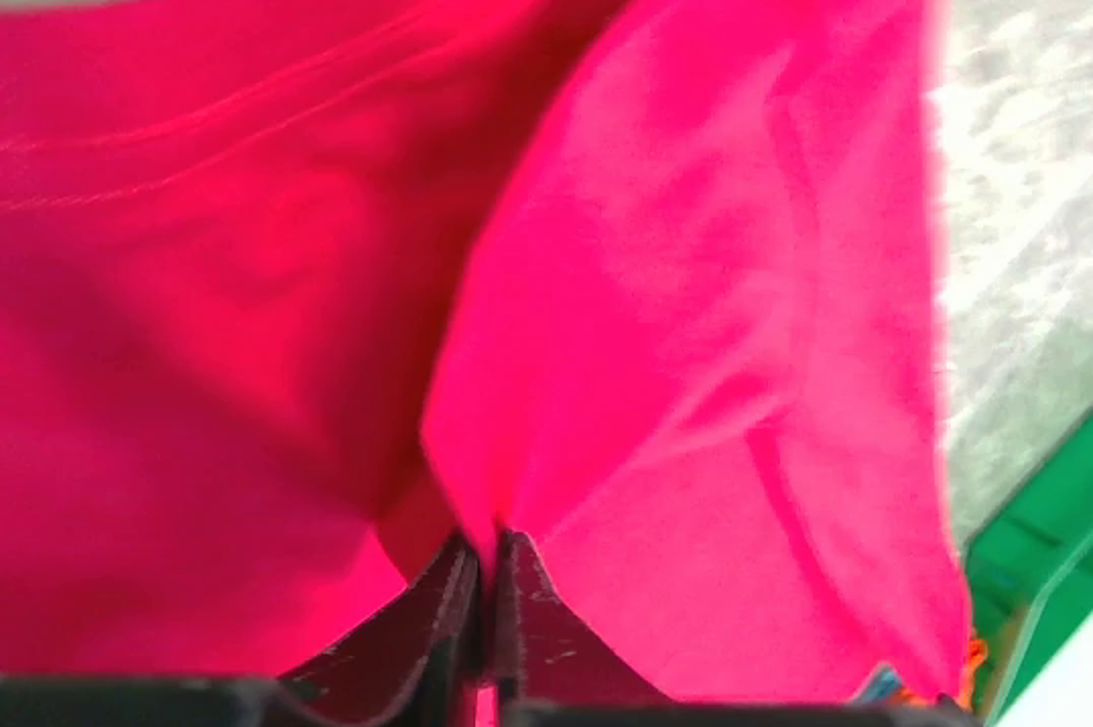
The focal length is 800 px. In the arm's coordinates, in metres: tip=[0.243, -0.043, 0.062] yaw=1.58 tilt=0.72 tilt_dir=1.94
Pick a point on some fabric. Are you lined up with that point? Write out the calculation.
Fabric: at (291, 267)
Where the gripper would land if it went straight down: (367, 427)
Gap right in the image: about -0.009 m
Gap up in the image: about 0.039 m
Image right, in the arm's axes = (cos(yaw), sin(yaw)) = (cos(1.58), sin(1.58)) = (-0.009, 1.000)
Image up, in the arm's axes = (-sin(yaw), cos(yaw)) = (-1.000, -0.009)
Move = gap right * image right + gap up * image up = -0.009 * (-0.009, 1.000) + 0.039 * (-1.000, -0.009) = (-0.039, -0.009) m
Goal = tip + move = (0.243, -0.043) + (-0.039, -0.009) = (0.204, -0.052) m
Length of the move = sqrt((-0.039)^2 + (-0.009)^2) = 0.040 m
Lined up (within 0.02 m)? 0.040 >= 0.02, so no
